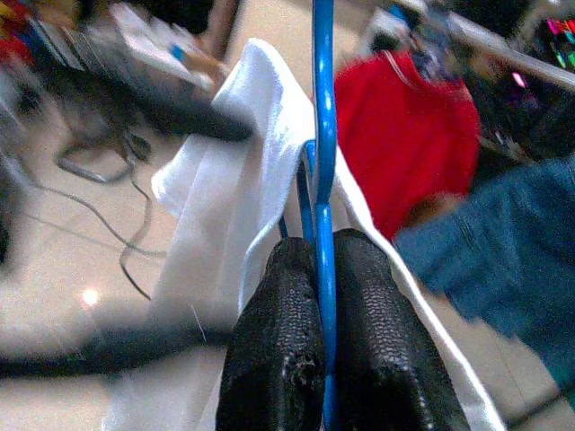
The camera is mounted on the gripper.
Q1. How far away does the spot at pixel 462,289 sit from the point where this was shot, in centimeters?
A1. 72 cm

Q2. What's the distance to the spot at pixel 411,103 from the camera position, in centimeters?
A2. 83 cm

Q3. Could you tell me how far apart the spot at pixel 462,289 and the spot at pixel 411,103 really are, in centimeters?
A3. 43 cm

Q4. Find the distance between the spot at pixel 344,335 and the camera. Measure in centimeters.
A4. 6 cm

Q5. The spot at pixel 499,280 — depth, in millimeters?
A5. 685 mm

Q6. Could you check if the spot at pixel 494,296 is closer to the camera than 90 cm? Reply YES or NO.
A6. YES

